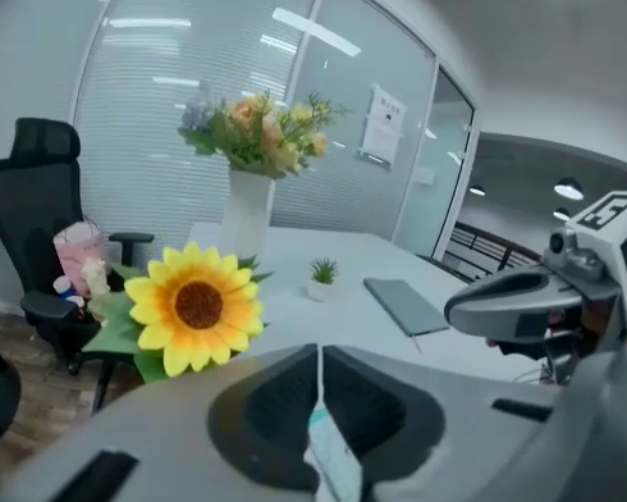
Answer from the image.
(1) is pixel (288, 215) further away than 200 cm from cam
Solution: No.
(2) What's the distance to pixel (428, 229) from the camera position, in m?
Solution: Around 1.99 m.
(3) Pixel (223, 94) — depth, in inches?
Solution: Around 29 in.
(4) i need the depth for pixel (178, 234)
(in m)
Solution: Around 0.90 m.
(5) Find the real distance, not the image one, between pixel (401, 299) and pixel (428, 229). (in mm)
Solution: Around 1912 mm.
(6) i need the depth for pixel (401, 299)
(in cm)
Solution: Around 46 cm.
